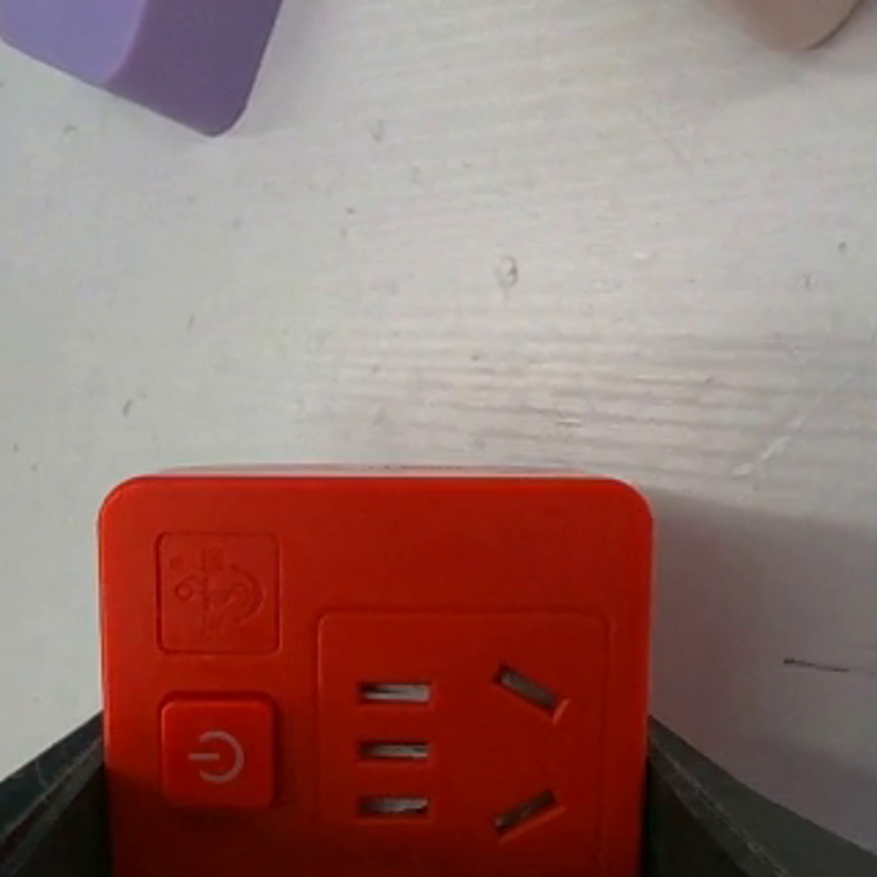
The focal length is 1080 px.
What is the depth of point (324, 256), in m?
0.207
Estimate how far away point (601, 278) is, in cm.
17.3
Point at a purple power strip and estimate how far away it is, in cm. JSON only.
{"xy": [157, 15], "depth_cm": 19.5}
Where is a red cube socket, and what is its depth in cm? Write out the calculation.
Location: (376, 678)
Opposite edges: (105, 737), (642, 737)
Apparent size = 642 - 105 = 537 px
Actual size ≈ 5.7 cm
Depth = focal length × actual size / apparent size = 1080 × 5.7 / 537 = 11.5 cm
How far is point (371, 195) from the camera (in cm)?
20.0
